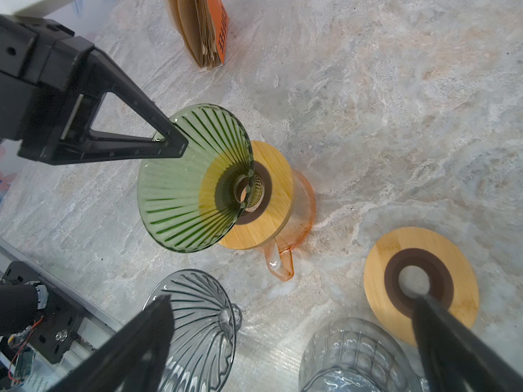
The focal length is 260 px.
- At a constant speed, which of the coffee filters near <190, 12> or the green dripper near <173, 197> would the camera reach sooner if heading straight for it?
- The green dripper
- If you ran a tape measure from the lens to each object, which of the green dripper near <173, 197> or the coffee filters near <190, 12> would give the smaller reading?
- The green dripper
